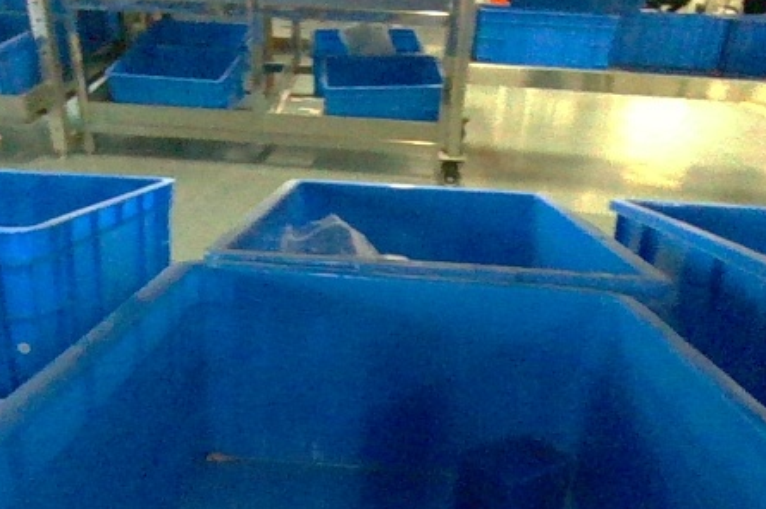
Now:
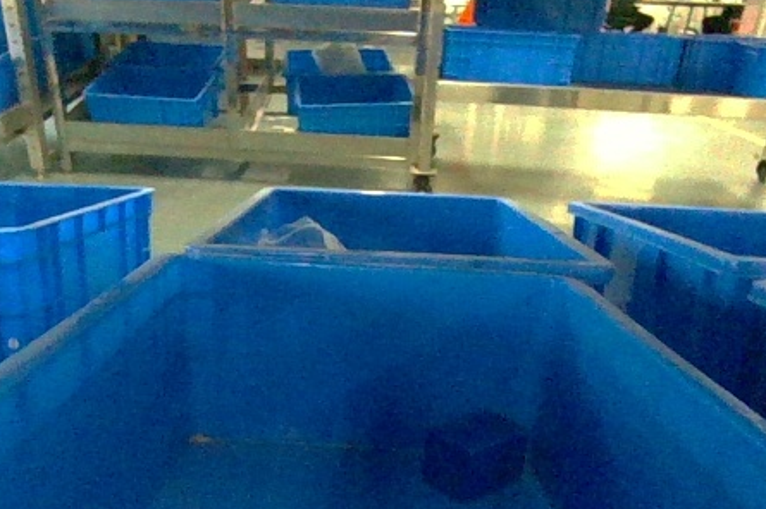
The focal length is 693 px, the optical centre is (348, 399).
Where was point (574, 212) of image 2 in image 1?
[615, 209]
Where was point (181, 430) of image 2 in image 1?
[198, 449]
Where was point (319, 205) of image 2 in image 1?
[346, 199]
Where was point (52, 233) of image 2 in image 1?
[66, 231]
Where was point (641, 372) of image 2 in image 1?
[714, 418]
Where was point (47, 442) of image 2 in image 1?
[45, 493]
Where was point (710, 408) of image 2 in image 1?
out of view
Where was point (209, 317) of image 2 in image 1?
[229, 329]
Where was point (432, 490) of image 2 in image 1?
out of view
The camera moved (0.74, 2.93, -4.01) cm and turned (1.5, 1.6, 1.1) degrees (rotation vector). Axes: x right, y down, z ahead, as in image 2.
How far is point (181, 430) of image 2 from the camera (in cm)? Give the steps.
In image 1: (198, 449)
Lens distortion: small
With the camera's turn undone = (198, 449) rotated by (-1.5, -1.6, -1.1) degrees = (178, 471)
Shift in y = 471 − 430 = 41 px
Pixels from centre = 471 − 399 = 72 px
Depth = (focal length × move down − pixels from centre × move ahead) / shift = (693 × 2.93 − 72 × (-4.01)) / 41 = (2030.49 − (-288.72)) / 41 = 2319.21 / 41 = 56.6 cm
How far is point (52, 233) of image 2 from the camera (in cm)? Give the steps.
In image 1: (66, 231)
Lens distortion: small
With the camera's turn undone = (66, 231) rotated by (-1.5, -1.6, -1.1) degrees = (42, 254)
Shift in y = 254 − 233 = 21 px
Pixels from centre = 254 − 399 = -145 px
Depth = (focal length × move down − pixels from centre × move ahead) / shift = (693 × 2.93 − (-145) × (-4.01)) / 21 = (2030.49 − 581.45) / 21 = 1449.04 / 21 = 69.0 cm
